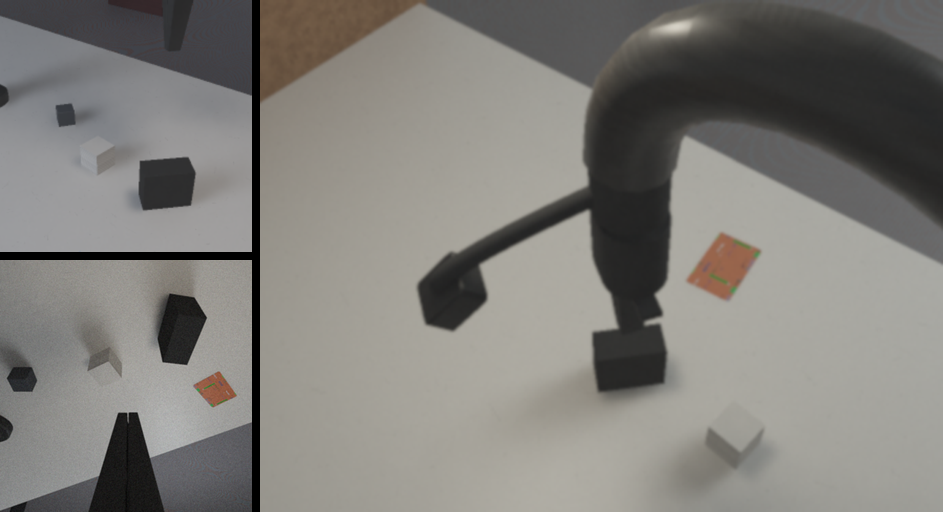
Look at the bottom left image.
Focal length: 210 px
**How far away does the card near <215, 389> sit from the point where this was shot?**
397 millimeters.

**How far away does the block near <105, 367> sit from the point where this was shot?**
311 millimeters.

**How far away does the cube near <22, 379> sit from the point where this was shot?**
337 millimeters.

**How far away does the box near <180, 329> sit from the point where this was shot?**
242 millimeters.

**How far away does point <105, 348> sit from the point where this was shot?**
333 millimeters.

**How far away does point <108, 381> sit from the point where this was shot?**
330 millimeters.

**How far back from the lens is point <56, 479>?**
670 millimeters.

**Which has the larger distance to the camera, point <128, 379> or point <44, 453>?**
Point <44, 453>.

